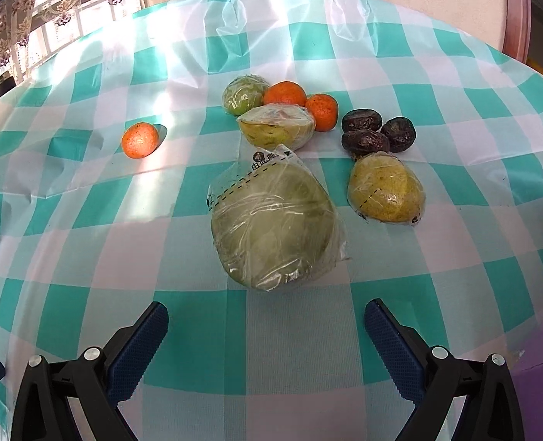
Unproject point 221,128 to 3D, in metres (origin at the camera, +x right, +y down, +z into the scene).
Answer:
(-0.053, -0.098, 0.236)

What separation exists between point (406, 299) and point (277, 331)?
0.245ft

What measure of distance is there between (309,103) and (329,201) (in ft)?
0.48

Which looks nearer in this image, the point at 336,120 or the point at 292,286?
the point at 292,286

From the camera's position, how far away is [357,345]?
10.1 centimetres

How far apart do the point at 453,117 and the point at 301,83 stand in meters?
0.19

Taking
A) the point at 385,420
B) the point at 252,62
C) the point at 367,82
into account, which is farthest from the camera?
the point at 252,62

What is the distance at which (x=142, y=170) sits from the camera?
202mm

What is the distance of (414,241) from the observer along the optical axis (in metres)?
0.14

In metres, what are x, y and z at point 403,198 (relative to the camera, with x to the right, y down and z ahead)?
(0.085, -0.015, 0.136)

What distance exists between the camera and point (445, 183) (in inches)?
6.83

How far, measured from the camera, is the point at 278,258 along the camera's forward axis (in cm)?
10.1

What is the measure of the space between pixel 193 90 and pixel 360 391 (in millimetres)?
336

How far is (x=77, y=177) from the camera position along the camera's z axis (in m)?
0.21

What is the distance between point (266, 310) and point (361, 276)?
0.06 m

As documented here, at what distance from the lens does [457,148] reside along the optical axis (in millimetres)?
196

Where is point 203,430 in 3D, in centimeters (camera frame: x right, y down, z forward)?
(-3.2, 9.9, 7.6)

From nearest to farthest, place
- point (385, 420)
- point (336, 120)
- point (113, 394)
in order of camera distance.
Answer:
point (113, 394)
point (385, 420)
point (336, 120)

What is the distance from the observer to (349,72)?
24.1 cm

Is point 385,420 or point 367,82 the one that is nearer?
point 385,420

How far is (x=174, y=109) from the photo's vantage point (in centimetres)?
25.7

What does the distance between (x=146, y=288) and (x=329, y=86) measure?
0.905 ft

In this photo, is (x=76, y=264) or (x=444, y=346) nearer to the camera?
(x=444, y=346)
